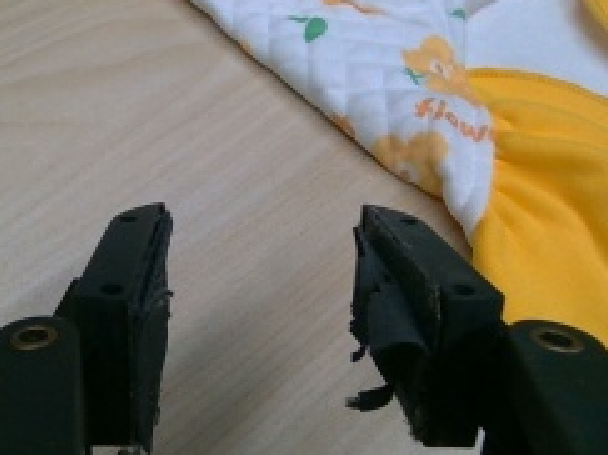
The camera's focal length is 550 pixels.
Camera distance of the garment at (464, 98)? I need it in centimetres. 17.2 cm
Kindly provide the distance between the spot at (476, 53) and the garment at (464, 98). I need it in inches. 1.4 in
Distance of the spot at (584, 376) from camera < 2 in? No
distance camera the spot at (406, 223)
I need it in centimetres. 9.8 cm
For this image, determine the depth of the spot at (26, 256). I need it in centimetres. 12.4 cm
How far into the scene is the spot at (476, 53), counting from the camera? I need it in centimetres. 19.8 cm
